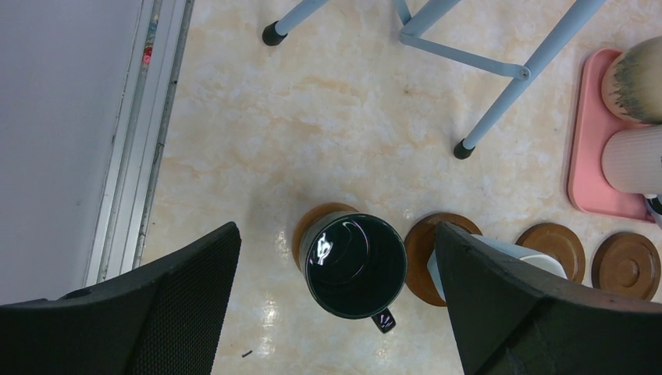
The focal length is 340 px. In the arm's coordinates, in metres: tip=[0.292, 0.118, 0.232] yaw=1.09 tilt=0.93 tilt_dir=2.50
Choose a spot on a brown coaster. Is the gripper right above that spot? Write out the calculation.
Brown coaster: pixel (421, 246)
Going straight down, the gripper lands at: (292, 213)
Gap right in the image ≈ 0.145 m
Gap up in the image ≈ -0.038 m
Image right, in the arm's axes = (cos(yaw), sin(yaw)) = (cos(1.09), sin(1.09)) = (0.462, 0.887)
Image up, in the arm's axes = (-sin(yaw), cos(yaw)) = (-0.887, 0.462)
Move = gap right × image right + gap up × image up = 0.145 × (0.462, 0.887) + (-0.038) × (-0.887, 0.462) = (0.101, 0.111) m
New position = tip + move = (0.292, 0.118) + (0.101, 0.111) = (0.393, 0.229) m
Distance to move = √(0.101² + 0.111²) = 0.150 m
Lined up (within 0.02 m)? 0.150 ≥ 0.02, so no
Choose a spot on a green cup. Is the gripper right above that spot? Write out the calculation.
Green cup: pixel (355, 266)
Going straight down, the gripper lands at: (292, 213)
Gap right in the image ≈ 0.067 m
Gap up in the image ≈ -0.057 m
Image right, in the arm's axes = (cos(yaw), sin(yaw)) = (cos(1.09), sin(1.09)) = (0.462, 0.887)
Image up, in the arm's axes = (-sin(yaw), cos(yaw)) = (-0.887, 0.462)
Move = gap right × image right + gap up × image up = 0.067 × (0.462, 0.887) + (-0.057) × (-0.887, 0.462) = (0.082, 0.033) m
New position = tip + move = (0.292, 0.118) + (0.082, 0.033) = (0.374, 0.151) m
Distance to move = √(0.082² + 0.033²) = 0.088 m
Lined up (within 0.02 m)? 0.088 ≥ 0.02, so no
